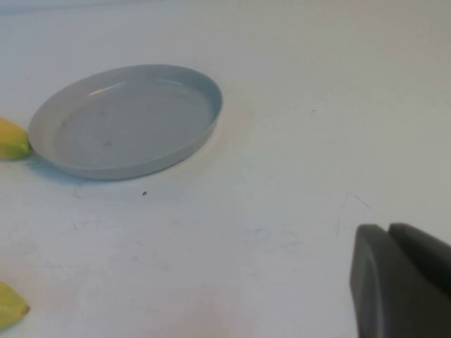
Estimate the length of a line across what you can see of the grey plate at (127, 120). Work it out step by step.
True size ≈ 18.5 cm
Edges: (31, 146), (222, 99)
Apparent size = √((222 - 31)² + (146 - 99)²) = 197 px
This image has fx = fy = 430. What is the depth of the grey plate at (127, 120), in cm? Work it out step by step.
Distance = focal length × true size / apparent size = 430 × 18.5 / 197 = 40.4 cm
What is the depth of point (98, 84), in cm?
47.7
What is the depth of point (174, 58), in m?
0.544
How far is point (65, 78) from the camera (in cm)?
52.7
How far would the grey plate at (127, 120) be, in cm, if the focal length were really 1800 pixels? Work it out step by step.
Distance = focal length × true size / apparent size = 1800 × 18.5 / 197 = 169.0 cm
